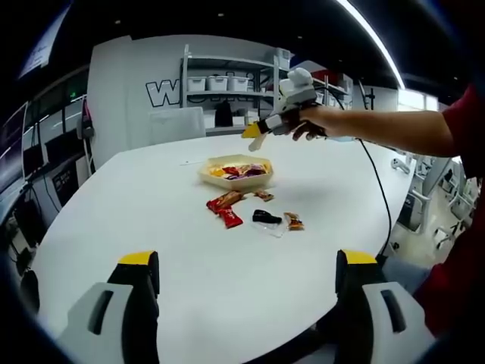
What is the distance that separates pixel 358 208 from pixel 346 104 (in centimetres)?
493.9

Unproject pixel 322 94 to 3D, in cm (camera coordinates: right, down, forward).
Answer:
(176.0, -203.6, 295.6)

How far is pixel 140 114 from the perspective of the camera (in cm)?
196.1

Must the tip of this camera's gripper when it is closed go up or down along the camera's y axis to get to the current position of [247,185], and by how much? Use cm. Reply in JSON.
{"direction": "up", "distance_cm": 4.6}

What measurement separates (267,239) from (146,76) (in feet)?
9.37

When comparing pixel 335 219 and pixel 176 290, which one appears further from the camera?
pixel 335 219

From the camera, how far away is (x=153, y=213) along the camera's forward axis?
285 mm

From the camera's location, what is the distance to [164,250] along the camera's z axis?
0.20 m

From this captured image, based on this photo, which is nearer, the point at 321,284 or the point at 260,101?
the point at 321,284

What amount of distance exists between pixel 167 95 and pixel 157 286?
109.43 inches

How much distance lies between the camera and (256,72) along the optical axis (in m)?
2.58

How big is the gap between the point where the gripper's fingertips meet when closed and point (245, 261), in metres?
0.09

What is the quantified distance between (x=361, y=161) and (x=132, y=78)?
2.97 meters

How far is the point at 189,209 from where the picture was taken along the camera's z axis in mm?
305

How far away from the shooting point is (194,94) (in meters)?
1.87

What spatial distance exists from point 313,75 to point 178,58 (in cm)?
300.6

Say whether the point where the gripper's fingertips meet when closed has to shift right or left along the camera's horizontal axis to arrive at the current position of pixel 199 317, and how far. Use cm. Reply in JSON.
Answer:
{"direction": "left", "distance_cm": 4.5}

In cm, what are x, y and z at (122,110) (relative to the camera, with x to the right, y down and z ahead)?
(-188.9, -112.7, 174.0)

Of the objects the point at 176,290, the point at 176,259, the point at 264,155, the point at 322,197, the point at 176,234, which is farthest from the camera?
the point at 264,155

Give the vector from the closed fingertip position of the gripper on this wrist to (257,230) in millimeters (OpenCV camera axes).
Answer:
(22, 26, 130)

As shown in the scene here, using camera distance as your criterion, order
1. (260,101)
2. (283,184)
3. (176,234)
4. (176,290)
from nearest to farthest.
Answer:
(176,290)
(176,234)
(283,184)
(260,101)

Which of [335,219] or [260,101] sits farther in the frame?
[260,101]

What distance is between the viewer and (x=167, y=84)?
6.620 ft

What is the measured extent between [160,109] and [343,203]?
2696mm

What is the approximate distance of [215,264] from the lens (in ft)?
0.62

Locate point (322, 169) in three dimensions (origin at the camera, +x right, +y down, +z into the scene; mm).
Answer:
(277, -50, 524)

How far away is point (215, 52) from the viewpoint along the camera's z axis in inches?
80.66
